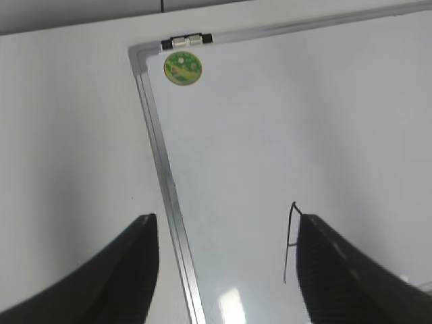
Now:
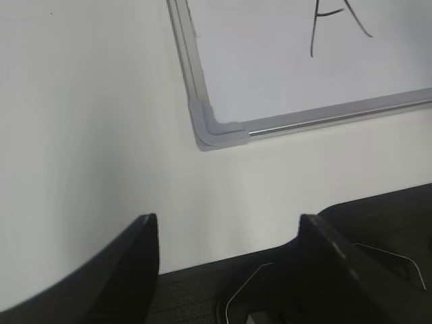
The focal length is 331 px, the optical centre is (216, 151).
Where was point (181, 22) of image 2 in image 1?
[182, 261]
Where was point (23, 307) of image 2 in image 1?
on the gripper
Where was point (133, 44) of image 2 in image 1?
hidden
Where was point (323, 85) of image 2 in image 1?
[294, 310]
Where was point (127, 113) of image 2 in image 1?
out of view
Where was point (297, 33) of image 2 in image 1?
[273, 263]
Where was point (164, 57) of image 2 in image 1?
[170, 292]
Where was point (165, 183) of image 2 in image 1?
out of view
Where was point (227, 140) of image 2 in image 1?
out of view
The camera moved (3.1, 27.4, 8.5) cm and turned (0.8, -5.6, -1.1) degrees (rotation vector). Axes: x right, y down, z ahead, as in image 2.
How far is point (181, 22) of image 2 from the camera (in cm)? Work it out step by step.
Same point in image 1: (182, 261)
Lens distortion: small
Without the rotation = (182, 261) rotated by (-0.8, 5.6, 1.1) degrees = (212, 265)
Disparity in y = 265 - 22 = 243 px
Pixels from centre = 265 - 151 = 114 px
Depth = (focal length · move down - pixels from centre · move ahead) / disparity = (331 · 27.4 - 114 · 8.5) / 243 = (9069.4 - 969) / 243 = 8100.4 / 243 = 33.3 cm
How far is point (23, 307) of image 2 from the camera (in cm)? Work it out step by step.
Same point in image 1: it moves with the camera, so can't triangulate
Estimated depth ≈ 6.6 cm
